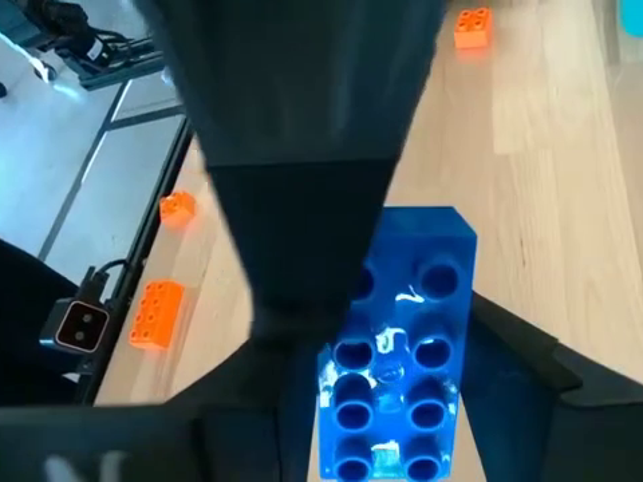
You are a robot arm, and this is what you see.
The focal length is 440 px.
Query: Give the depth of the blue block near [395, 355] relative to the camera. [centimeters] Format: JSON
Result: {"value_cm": 9.1}
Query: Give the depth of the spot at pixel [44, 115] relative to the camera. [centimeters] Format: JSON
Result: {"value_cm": 286.8}
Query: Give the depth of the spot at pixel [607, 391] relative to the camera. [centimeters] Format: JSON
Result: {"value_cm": 5.7}
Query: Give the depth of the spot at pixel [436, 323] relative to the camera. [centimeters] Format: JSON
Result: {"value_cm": 8.8}
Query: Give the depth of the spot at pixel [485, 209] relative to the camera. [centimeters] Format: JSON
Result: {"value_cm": 35.4}
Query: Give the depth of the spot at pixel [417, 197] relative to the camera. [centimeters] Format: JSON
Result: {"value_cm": 38.9}
